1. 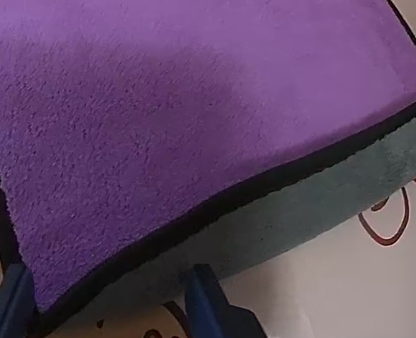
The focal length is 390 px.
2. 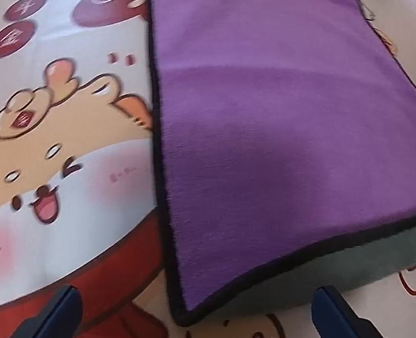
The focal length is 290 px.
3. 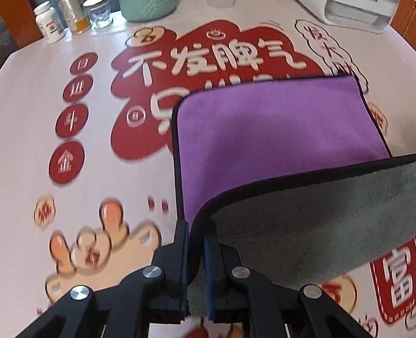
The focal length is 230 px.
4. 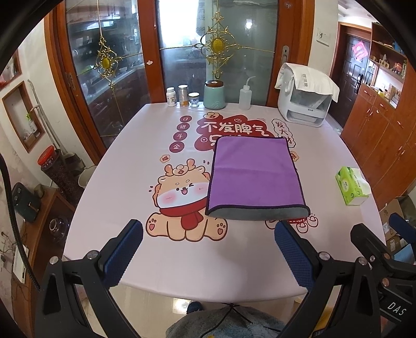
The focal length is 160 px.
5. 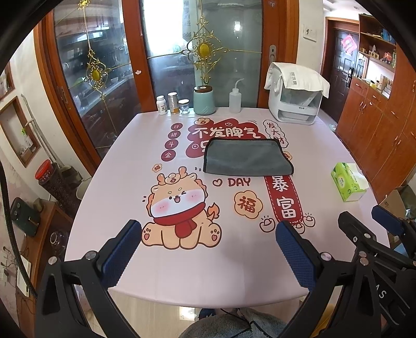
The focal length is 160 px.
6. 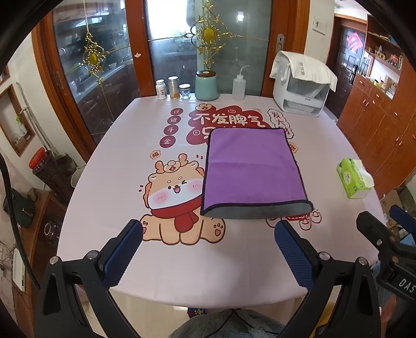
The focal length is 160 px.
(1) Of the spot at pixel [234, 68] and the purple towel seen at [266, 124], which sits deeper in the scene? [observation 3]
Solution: The spot at pixel [234, 68]
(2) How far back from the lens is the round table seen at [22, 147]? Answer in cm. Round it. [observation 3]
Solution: 26 cm
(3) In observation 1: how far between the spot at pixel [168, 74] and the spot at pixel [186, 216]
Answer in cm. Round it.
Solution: 7 cm
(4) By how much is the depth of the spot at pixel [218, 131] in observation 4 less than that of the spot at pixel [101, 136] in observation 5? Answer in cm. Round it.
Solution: 42 cm
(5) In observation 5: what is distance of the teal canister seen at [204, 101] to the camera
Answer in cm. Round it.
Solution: 72 cm
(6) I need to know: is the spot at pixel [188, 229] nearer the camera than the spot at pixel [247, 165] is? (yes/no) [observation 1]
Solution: Yes
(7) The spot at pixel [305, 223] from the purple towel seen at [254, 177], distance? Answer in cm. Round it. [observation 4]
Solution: 21 cm
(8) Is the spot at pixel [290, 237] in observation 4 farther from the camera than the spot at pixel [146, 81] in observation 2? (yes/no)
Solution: No
